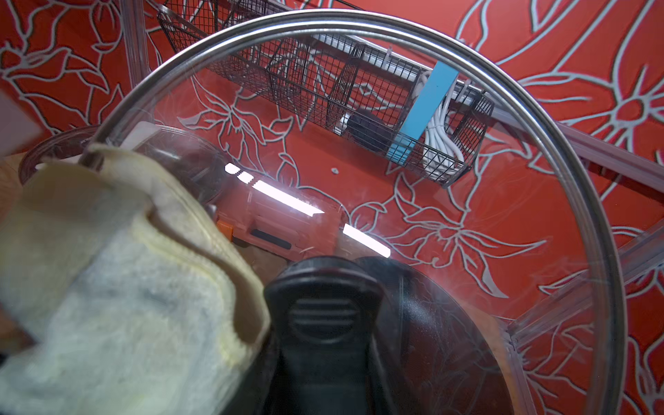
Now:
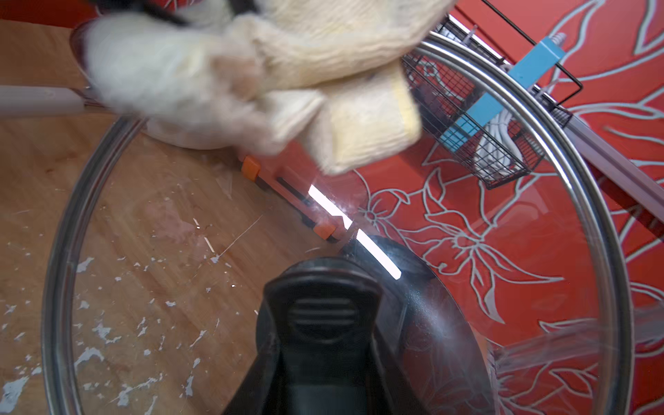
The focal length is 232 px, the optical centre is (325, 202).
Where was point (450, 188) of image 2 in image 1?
[418, 188]
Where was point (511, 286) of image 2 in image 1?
[502, 261]
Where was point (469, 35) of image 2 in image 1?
[388, 54]
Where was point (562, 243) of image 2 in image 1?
[533, 209]
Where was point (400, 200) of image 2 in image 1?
[378, 211]
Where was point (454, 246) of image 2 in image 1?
[439, 239]
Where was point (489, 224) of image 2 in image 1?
[463, 210]
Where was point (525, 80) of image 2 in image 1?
[442, 86]
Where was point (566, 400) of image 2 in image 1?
[582, 358]
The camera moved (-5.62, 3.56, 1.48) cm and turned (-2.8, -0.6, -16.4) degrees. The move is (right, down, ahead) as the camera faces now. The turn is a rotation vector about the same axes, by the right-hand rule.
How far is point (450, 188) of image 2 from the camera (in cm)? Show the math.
Same point in image 1: (418, 188)
Lens distortion: small
Without the rotation = (418, 188) rotated by (2.8, 0.6, 16.4) degrees = (423, 204)
Disparity in x = 423 - 450 = -27 px
Pixels from centre = 423 - 325 = 98 px
Depth = (focal length * move right - pixels from centre * move ahead) / disparity = (232 * (-5.62) - 98 * 1.48) / (-27) = (-1303.84 - 145.04) / (-27) = -1448.88 / (-27) = 53.7 cm
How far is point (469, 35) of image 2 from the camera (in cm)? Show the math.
Same point in image 1: (388, 54)
Lens distortion: small, but non-square pixels can throw off triangulation
Estimated depth ≈ 39.7 cm
